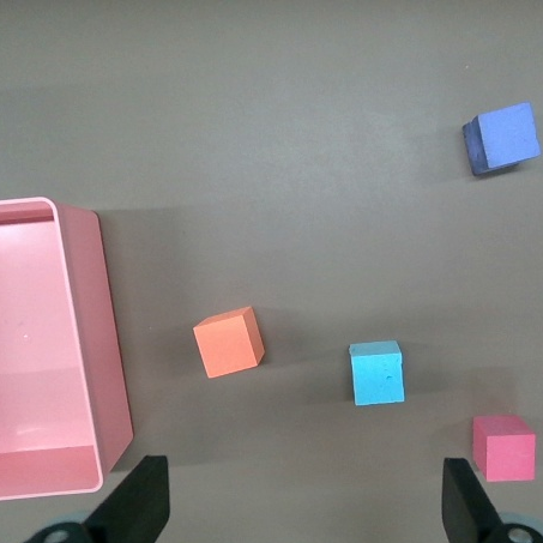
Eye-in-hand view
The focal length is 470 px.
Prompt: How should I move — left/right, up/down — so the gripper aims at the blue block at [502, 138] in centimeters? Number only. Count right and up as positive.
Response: (+18.9, +19.9)

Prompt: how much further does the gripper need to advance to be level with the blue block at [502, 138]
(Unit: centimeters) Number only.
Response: 35.4

